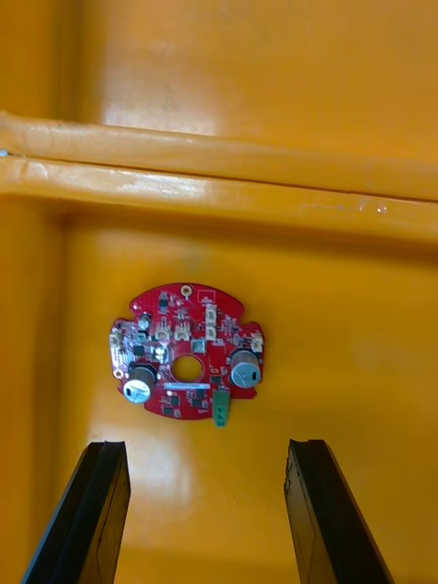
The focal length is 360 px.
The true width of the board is 9.0cm.
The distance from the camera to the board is 21.6cm.
